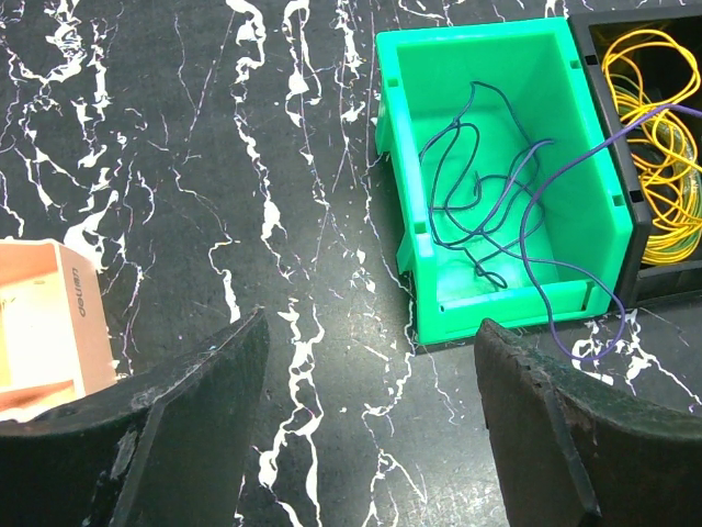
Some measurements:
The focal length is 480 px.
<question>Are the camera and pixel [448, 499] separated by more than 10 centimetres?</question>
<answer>yes</answer>
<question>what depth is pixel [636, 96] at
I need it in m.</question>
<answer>0.352 metres</answer>
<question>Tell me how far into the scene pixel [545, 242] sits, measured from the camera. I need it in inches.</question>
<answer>12.8 inches</answer>
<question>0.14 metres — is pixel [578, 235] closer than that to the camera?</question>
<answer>no</answer>
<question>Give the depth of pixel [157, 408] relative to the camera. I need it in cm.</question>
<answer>7.9 centimetres</answer>
